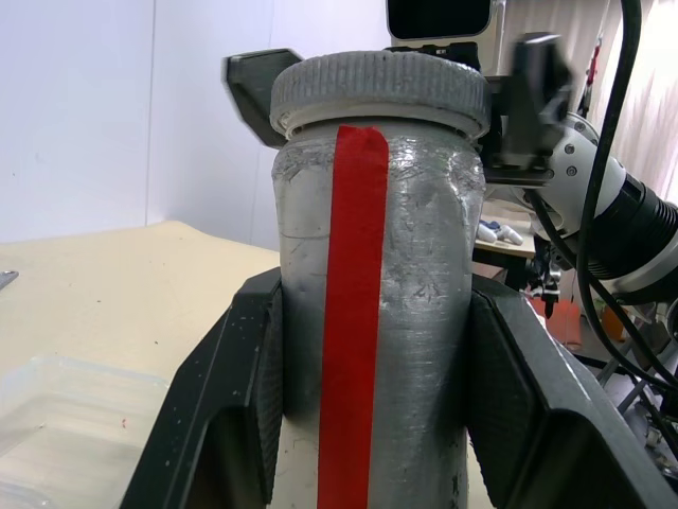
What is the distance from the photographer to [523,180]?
0.137m

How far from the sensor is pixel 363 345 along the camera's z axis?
0.070 meters

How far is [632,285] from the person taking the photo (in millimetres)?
258

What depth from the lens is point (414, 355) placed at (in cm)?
7.2

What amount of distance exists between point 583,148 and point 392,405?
0.720ft

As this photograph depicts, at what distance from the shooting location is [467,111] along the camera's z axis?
0.253ft

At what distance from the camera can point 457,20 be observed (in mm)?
163

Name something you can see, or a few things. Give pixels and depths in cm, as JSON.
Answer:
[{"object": "box", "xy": [54, 414], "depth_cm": 27.0}, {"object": "jar", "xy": [373, 318], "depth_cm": 7.0}]

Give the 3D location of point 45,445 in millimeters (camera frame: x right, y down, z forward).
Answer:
(-175, 113, 244)

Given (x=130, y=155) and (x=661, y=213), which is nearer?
(x=661, y=213)

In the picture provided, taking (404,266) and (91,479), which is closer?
(404,266)

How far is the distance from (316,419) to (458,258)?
3.9cm

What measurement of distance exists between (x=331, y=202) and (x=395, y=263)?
15mm

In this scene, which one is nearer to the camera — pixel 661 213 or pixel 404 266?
pixel 404 266

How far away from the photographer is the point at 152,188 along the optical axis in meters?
0.801

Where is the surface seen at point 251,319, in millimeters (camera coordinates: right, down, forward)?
(-15, 11, 72)

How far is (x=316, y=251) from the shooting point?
0.247 feet
